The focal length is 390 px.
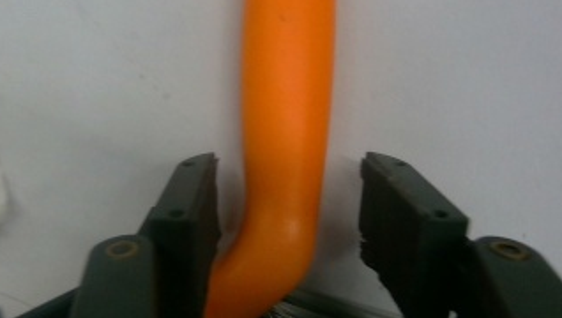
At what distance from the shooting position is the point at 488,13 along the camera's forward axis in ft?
0.38

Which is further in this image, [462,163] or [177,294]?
[462,163]

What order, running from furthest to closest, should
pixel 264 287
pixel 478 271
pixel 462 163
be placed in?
1. pixel 462 163
2. pixel 264 287
3. pixel 478 271

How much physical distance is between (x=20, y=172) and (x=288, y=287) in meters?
0.08

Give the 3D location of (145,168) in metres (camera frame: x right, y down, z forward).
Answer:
(-0.039, 0.003, 0.107)

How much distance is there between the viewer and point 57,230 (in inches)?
4.12

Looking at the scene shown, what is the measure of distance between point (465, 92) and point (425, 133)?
0.67 inches

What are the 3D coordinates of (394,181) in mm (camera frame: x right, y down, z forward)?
(23, 4, 79)

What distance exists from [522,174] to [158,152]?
0.348 feet

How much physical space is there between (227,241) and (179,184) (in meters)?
0.03

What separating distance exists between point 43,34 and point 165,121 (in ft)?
0.14

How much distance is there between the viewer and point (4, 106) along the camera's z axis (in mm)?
104

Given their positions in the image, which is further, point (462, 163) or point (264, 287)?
point (462, 163)

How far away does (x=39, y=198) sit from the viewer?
10.4 cm

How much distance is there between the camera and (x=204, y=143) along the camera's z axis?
109 millimetres

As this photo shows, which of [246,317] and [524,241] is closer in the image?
[246,317]

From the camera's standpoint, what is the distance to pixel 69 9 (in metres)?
0.11

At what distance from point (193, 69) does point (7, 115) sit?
0.179 ft

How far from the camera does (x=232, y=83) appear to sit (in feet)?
0.36

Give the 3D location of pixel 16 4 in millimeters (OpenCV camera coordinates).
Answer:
(-76, -45, 105)

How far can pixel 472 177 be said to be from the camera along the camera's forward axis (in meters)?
0.12

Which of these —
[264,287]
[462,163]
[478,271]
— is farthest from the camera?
[462,163]

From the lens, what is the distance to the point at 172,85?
109mm
